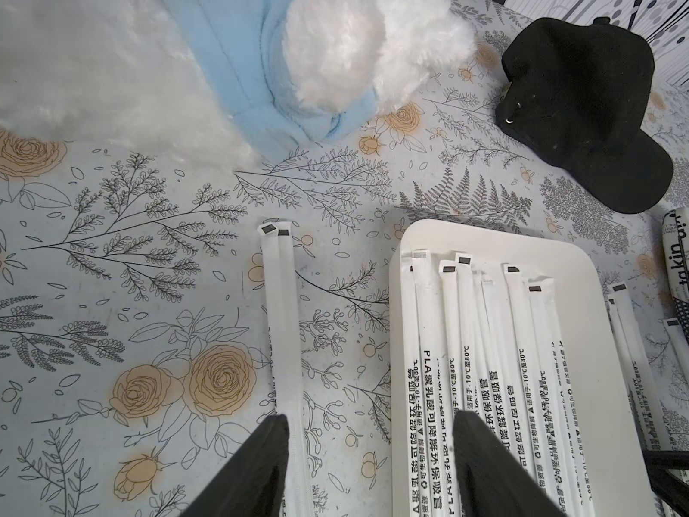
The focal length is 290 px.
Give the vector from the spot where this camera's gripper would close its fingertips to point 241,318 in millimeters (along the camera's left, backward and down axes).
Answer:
(73, -100, -15)

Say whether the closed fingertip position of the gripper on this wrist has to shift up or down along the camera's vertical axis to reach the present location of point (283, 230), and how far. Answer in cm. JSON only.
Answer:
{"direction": "up", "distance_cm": 7.0}

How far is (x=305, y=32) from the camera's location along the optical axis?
0.401 ft

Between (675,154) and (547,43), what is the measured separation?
0.331 meters

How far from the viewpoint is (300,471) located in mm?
175

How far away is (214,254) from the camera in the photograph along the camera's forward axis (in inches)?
8.00

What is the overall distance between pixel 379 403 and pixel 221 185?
0.184m

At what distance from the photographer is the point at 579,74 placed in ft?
0.898

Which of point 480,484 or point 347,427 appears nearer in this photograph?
point 480,484

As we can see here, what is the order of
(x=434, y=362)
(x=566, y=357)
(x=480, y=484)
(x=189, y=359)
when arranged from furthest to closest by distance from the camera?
(x=566, y=357) → (x=434, y=362) → (x=189, y=359) → (x=480, y=484)

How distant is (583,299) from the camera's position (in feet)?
0.787

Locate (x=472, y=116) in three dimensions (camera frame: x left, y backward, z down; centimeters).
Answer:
(-14.2, -31.2, -14.6)

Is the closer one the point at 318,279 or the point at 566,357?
the point at 318,279

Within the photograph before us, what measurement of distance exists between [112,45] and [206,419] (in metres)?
0.175

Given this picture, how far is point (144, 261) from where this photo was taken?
0.192 m

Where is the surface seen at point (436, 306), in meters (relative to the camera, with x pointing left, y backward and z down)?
(-0.073, -0.222, 0.035)

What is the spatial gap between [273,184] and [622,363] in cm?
34.6

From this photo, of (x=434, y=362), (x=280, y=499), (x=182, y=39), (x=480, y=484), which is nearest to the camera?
(x=480, y=484)

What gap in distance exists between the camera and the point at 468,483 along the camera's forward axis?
68mm

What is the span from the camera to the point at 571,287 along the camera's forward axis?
9.84 inches

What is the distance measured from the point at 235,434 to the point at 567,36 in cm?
42.0

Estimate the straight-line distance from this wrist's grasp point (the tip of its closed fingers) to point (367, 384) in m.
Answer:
0.113

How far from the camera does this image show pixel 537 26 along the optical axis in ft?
0.924

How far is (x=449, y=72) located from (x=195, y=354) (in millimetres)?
357

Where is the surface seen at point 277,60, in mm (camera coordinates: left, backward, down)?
(31, -141, -88)

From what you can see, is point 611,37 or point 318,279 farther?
point 611,37

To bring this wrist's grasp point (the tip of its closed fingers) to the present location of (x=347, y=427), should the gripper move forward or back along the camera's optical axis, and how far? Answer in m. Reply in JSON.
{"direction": "forward", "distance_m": 0.097}
